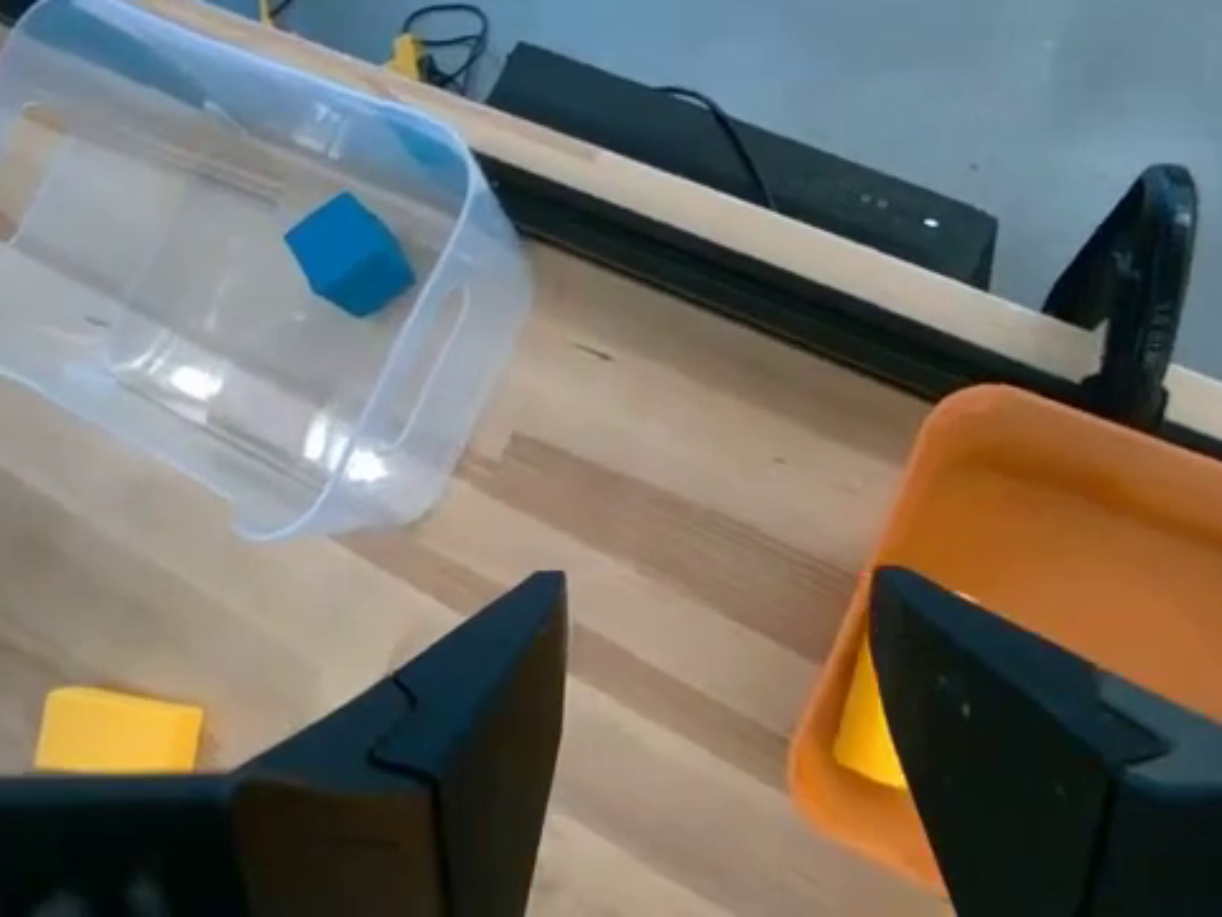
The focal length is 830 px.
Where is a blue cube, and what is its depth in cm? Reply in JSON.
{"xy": [350, 250], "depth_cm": 30.6}
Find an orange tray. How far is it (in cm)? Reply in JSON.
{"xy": [1144, 612], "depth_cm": 26.5}
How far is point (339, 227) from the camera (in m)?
0.308
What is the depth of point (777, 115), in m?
1.247
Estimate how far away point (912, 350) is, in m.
0.279
